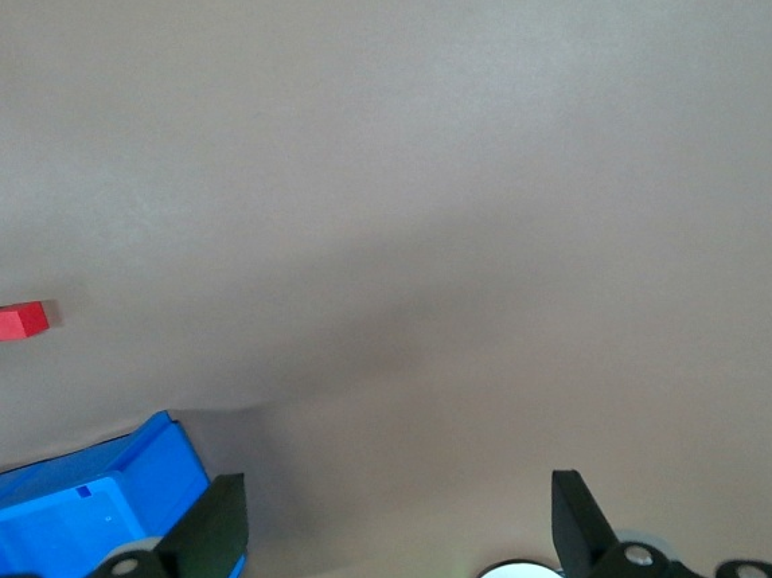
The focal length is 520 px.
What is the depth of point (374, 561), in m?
0.712
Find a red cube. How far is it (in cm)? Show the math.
Position in the image: (22, 320)
Edge pixels: (19, 303), (25, 338)
Size in pixels = sqrt((25 - 19)^2 + (338 - 303)^2) = 36 px
True size: about 4.1 cm
Distance = focal length * true size / size in pixels = 520 * 4.1 / 36 = 59.2 cm
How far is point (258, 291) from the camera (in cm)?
61.0
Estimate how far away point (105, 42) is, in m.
0.539
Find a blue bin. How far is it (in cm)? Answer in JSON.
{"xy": [109, 495], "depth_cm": 51.6}
